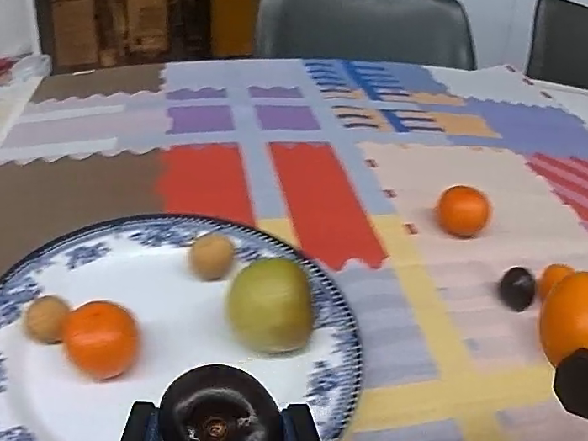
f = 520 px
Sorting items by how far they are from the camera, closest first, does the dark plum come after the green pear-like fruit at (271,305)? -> No
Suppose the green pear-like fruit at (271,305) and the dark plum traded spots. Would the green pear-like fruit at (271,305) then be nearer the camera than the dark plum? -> Yes
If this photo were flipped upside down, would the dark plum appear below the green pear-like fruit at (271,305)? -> No
